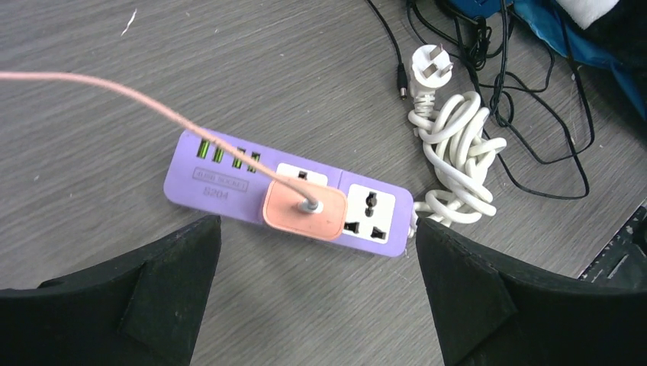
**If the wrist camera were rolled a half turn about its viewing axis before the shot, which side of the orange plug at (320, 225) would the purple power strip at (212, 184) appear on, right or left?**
Right

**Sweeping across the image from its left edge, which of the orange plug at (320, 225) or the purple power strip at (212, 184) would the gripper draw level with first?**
The purple power strip

